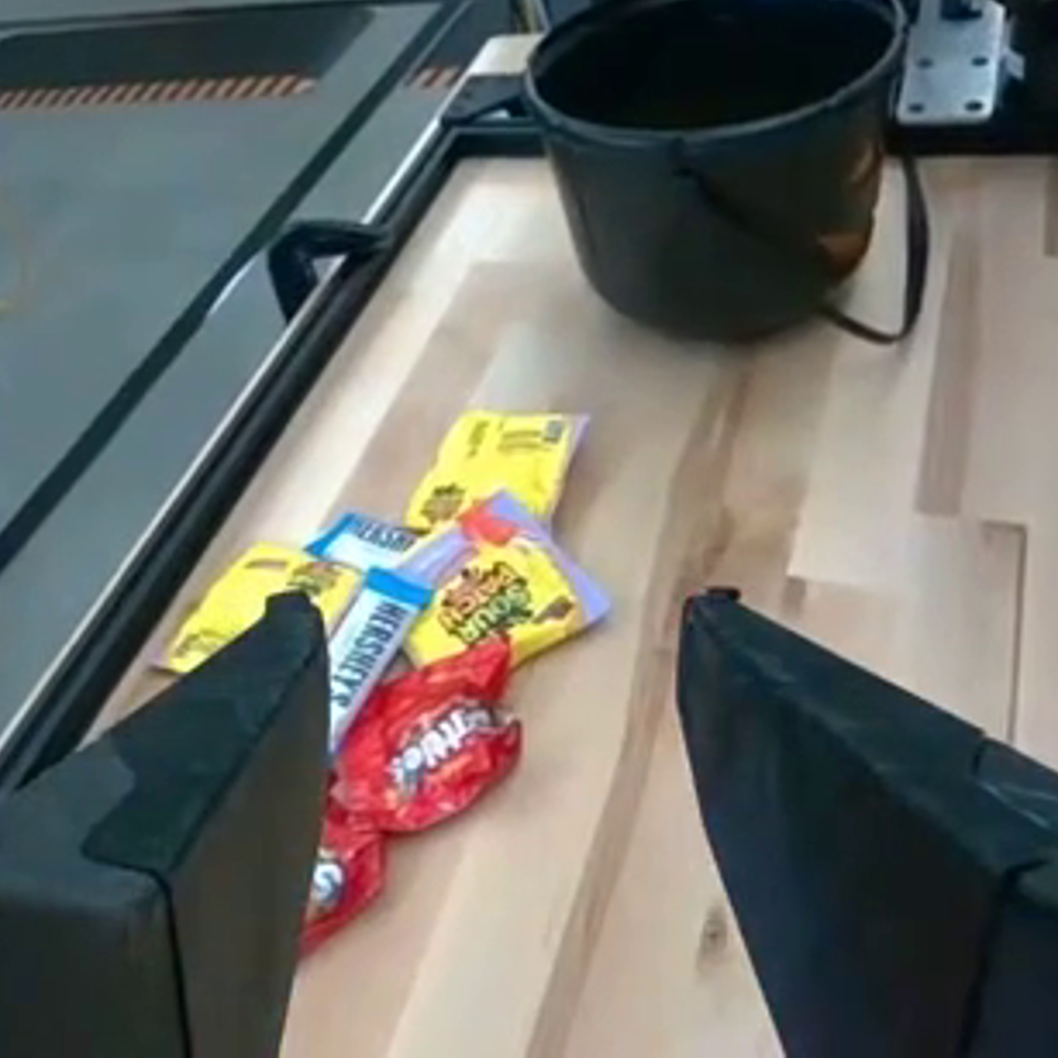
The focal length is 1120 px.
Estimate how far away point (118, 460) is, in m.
2.007
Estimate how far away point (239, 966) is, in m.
0.073
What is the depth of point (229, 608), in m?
0.518
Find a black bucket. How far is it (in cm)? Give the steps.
Pixel: (725, 146)
Edges: (531, 114), (881, 172)
Size in the image = √((881 − 531)² + (172 − 114)²) = 355 px
True size ≈ 16.2 cm
Depth = focal length × true size ÷ size in the image = 1120 × 16.2 ÷ 355 = 51.1 cm
